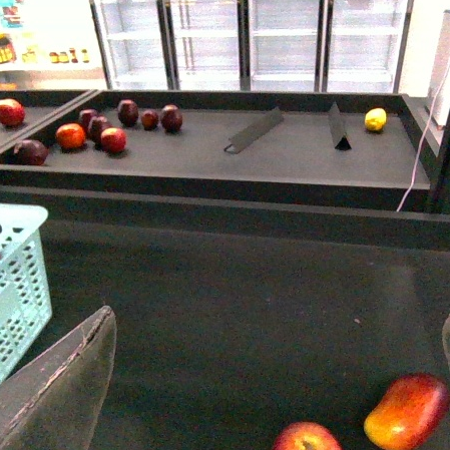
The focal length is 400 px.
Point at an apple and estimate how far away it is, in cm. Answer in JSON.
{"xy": [307, 449], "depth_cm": 40.5}
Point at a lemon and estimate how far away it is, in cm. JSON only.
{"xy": [376, 118], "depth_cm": 129.6}
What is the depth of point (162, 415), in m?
0.509
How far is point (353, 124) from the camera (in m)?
1.377
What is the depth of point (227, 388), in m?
0.541
